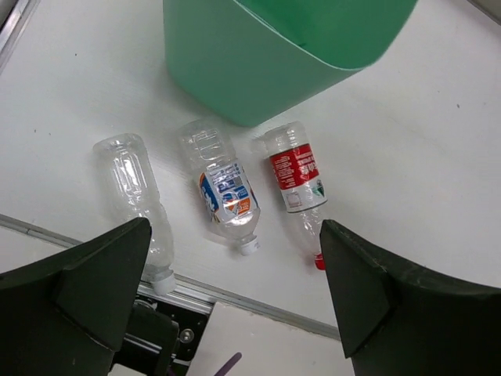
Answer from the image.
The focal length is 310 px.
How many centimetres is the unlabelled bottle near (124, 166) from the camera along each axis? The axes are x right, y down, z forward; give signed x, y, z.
(-15.5, -3.2, 39.5)

